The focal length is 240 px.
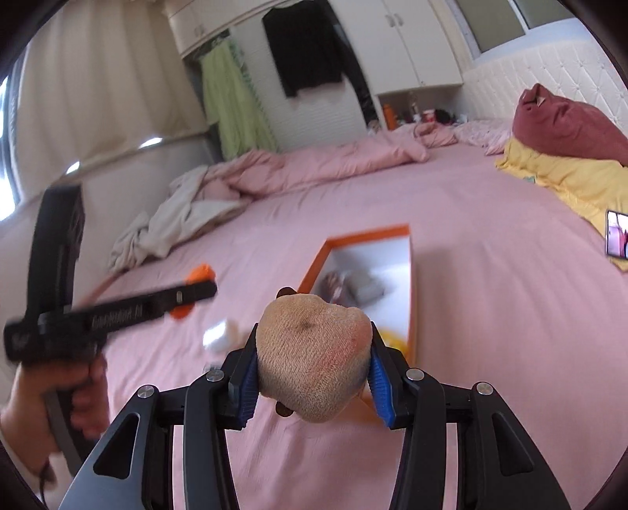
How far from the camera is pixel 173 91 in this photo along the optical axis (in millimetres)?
1202

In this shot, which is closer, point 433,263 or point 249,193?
point 433,263

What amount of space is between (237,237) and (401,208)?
1.692 feet

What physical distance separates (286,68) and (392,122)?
0.798 m

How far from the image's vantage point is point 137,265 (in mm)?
907

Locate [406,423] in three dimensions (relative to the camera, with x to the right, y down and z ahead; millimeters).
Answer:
(28, 48, 59)

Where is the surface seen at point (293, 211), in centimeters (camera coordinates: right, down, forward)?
(-7.2, -19.0, 80.5)

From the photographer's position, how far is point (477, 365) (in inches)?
6.81

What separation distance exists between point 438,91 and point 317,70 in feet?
3.044

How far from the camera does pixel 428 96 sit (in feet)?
4.230

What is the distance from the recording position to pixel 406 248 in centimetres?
32.6

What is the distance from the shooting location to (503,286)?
231 mm

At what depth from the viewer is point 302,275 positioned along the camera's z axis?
16.65 inches

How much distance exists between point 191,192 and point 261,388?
1140 mm

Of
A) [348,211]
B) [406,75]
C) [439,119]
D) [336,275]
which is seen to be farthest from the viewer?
[439,119]

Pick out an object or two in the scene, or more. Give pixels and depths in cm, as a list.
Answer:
- tan plush toy [314, 354]: 8.6 cm

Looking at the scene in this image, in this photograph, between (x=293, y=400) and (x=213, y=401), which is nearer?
(x=213, y=401)

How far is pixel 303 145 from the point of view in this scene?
153.2 cm
